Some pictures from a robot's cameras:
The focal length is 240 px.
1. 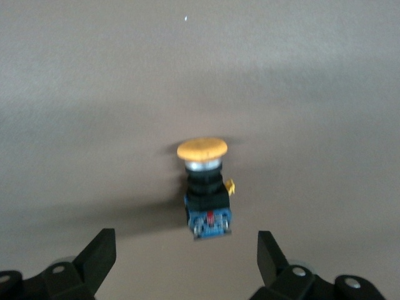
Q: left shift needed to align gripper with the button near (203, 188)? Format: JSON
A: {"result": false}
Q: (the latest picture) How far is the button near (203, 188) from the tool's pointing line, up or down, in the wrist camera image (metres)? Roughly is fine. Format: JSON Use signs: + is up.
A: {"up_m": 0.03}
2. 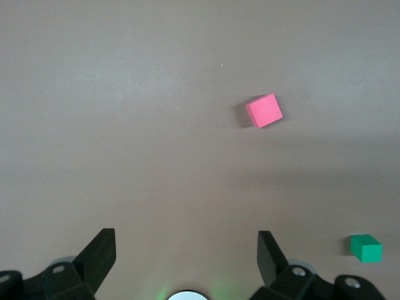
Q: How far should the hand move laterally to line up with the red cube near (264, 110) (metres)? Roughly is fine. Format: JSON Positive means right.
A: {"right_m": 0.15}
